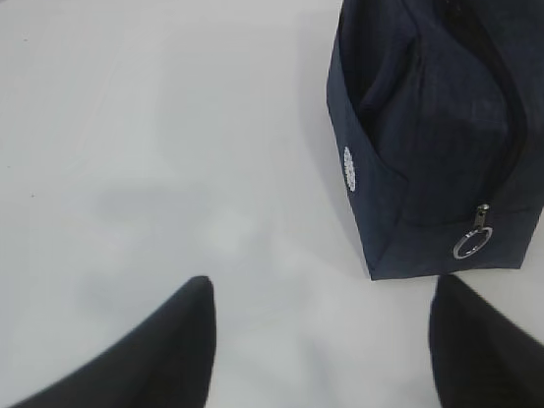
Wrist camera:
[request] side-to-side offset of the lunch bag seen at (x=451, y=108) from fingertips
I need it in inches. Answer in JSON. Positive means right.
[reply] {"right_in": 2.6}
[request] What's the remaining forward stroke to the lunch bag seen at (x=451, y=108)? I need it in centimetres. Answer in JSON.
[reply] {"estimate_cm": 14.2}
